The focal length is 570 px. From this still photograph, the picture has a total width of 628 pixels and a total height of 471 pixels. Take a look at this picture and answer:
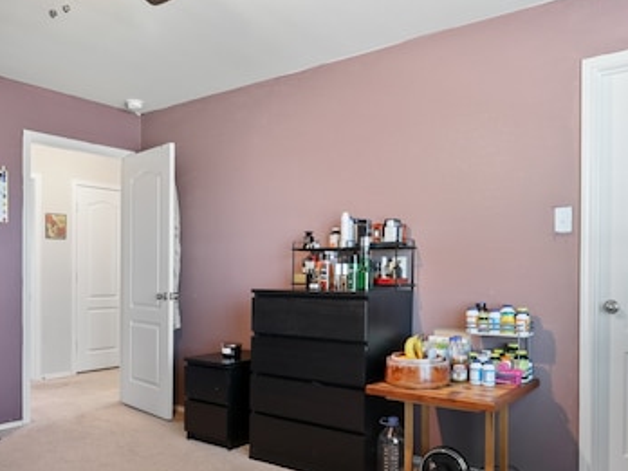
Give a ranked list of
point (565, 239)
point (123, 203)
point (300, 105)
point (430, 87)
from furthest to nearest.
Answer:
point (123, 203)
point (300, 105)
point (430, 87)
point (565, 239)

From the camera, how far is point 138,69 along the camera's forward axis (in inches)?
155

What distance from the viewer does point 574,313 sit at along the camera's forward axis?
2.66 m

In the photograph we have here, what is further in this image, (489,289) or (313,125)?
(313,125)

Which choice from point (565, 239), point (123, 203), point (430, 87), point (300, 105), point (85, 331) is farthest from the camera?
point (85, 331)

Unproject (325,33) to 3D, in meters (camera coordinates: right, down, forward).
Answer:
(0.07, -1.12, 3.29)

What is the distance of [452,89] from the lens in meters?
3.13

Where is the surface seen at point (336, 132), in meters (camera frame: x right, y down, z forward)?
(0.15, -0.63, 3.64)

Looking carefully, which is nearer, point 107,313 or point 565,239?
point 565,239

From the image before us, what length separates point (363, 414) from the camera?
9.18ft

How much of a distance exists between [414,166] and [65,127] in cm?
275

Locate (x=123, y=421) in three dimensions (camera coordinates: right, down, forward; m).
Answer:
(-1.38, 1.36, 4.13)

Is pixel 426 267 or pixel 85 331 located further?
pixel 85 331

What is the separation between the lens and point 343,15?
3061 millimetres

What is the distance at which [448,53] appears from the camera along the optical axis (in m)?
3.17

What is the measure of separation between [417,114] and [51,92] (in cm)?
279

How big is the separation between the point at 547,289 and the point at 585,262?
0.73 feet

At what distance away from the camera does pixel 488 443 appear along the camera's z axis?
2.38 m

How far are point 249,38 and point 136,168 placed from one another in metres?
1.70

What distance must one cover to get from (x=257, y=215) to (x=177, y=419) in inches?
64.5

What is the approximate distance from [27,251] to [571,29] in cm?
374

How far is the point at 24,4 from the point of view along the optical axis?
306 centimetres

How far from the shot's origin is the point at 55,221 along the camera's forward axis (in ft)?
20.4
